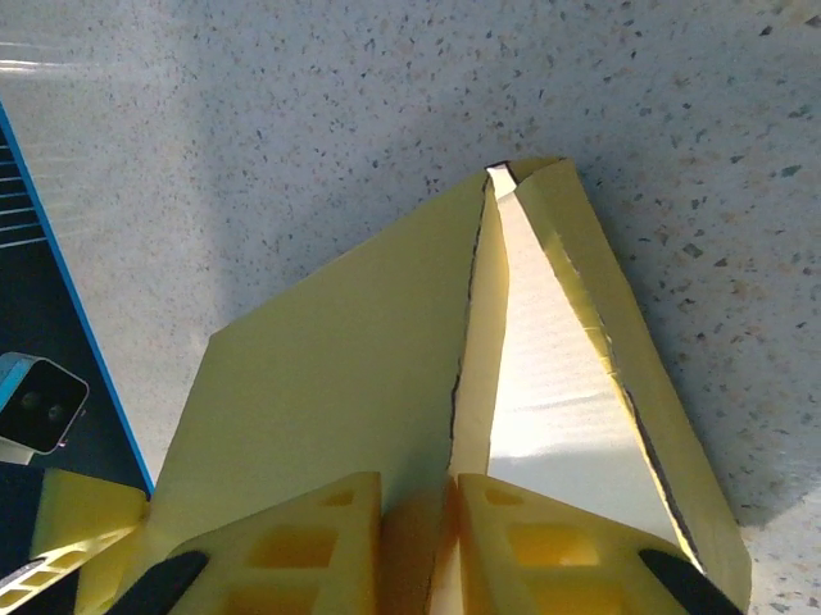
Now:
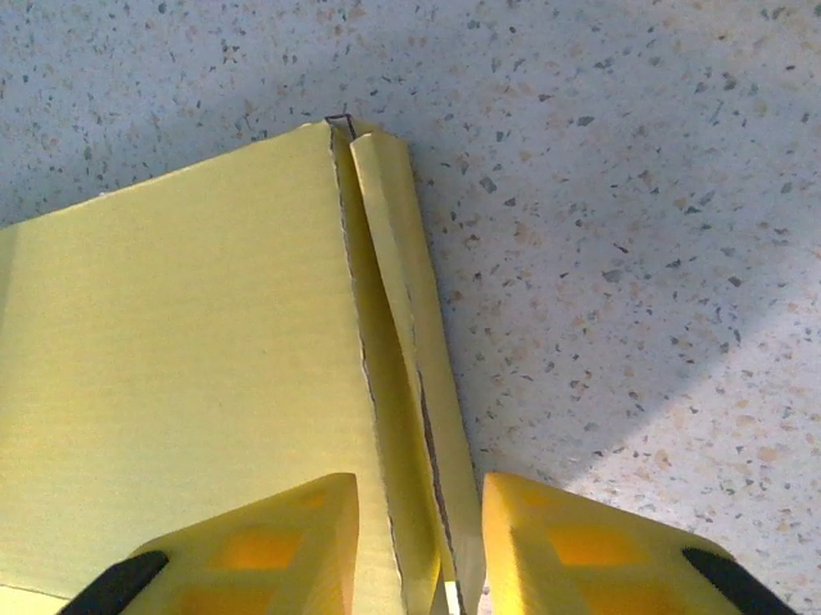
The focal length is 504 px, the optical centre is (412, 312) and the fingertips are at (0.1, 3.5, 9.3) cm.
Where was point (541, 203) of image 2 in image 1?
[757, 258]
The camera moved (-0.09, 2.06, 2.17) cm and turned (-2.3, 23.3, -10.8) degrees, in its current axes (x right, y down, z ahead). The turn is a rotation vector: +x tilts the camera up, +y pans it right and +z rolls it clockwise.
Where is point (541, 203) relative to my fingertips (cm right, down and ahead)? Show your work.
Same point in image 1: (757, 258)
Lens distortion: small
Corrected for the turn = (757, 258) rotated by (2.3, -23.3, 10.8) degrees = (517, 286)
Parallax in y = 286 − 203 = 83 px
Pixels from centre = 286 − 312 = -26 px
Depth = (focal length × move down − pixels from centre × move ahead) ÷ parallax = (504 × 2.06 − (-26) × 2.17) ÷ 83 = (1038.24 − (-56.42)) ÷ 83 = 1094.66 ÷ 83 = 13.2 cm
Right of the camera = (x − centre x) × depth ÷ focal length = (541 − 412) × 13.2 ÷ 504 = 3.4 cm
Down from the camera = (y − centre y) × depth ÷ focal length = (203 − 312) × 13.2 ÷ 504 = -2.9 cm
From the fingertips = (right, down, depth) − fingertips = (3.4, -2.9, 13.2) − (0.1, 3.5, 9.3) = (3.3, -6.4, 3.9) cm
Between the fingers? no
